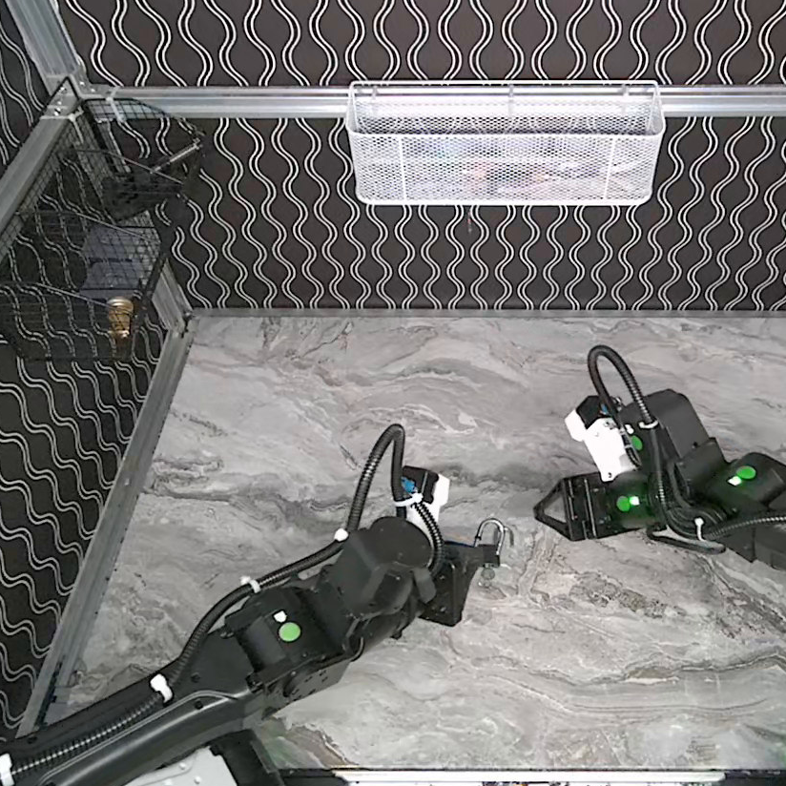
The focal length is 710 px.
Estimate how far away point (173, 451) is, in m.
1.05
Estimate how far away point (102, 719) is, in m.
0.47
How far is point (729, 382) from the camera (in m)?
1.15
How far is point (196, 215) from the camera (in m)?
1.11
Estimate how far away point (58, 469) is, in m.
0.92
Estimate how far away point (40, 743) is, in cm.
45.3
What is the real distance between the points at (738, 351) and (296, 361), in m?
0.72
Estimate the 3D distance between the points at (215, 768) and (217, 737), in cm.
4.8
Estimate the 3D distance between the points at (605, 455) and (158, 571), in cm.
61.4
